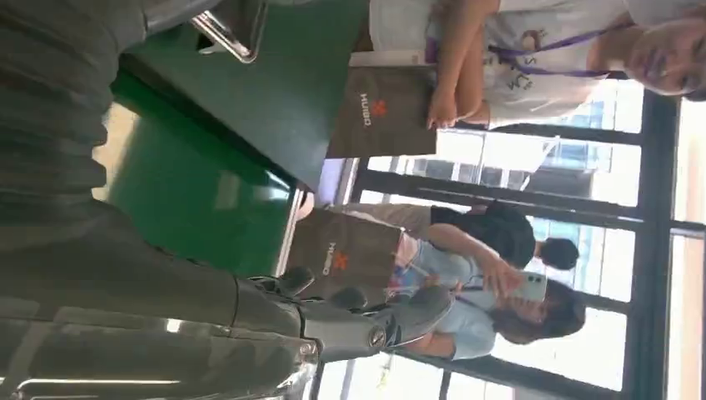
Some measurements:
What's the depth of point (403, 242) in this frame? Reply in plain English.
Answer:
It's roughly 0.823 m from the lens.
How far does point (396, 259) lie from the point of view of this shot? Reply in plain English.
Answer:
0.817 m or so.
What's the depth to point (462, 257)? Reply in plain English.
Answer:
Depth: 0.840 m.
Judging from the image, how far is point (462, 257) from point (396, 259)? Reply in plain English.
Answer:
The distance is about 0.158 m.
